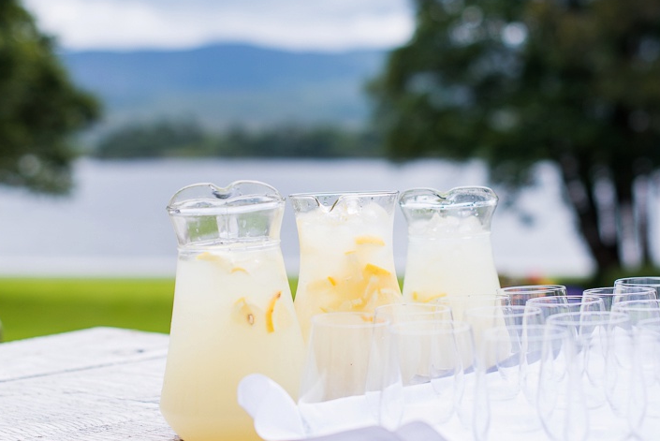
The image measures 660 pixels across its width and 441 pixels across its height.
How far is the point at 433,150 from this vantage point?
1265 cm

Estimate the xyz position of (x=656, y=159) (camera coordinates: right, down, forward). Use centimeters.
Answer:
(396, -74, 1215)

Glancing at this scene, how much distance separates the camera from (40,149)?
41.9 feet

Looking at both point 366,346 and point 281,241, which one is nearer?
point 366,346

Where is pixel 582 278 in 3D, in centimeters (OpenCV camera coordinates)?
(309, 71, 1233)

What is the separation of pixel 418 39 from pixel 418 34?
0.07 meters

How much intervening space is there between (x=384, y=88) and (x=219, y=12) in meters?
16.9

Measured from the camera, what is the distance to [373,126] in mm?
14161

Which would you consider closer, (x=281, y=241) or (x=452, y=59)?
(x=281, y=241)

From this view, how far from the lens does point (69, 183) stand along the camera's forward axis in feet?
45.8

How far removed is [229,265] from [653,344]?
0.51 m

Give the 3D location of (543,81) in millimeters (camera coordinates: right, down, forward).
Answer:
(2665, -1729, 12500)

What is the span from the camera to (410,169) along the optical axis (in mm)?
13382

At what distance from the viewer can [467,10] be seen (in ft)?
40.8

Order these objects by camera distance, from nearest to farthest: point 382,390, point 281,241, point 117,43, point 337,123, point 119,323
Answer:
point 382,390 < point 281,241 < point 119,323 < point 337,123 < point 117,43

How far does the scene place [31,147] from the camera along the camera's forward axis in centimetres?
1231

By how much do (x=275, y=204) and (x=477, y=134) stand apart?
36.6 feet

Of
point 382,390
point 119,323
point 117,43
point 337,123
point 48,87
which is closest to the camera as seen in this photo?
point 382,390

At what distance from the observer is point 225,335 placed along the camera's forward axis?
1.24 m

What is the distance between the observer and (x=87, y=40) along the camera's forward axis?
16.6 metres

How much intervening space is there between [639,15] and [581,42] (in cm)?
69

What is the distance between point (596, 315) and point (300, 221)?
0.40 meters

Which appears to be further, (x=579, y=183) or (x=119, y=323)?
(x=579, y=183)
